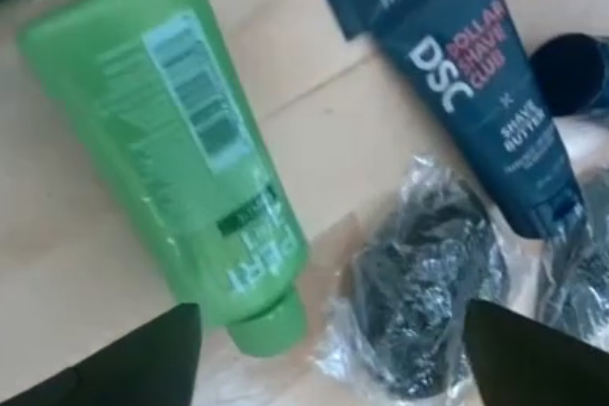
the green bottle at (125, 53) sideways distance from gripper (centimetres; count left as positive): 4.1
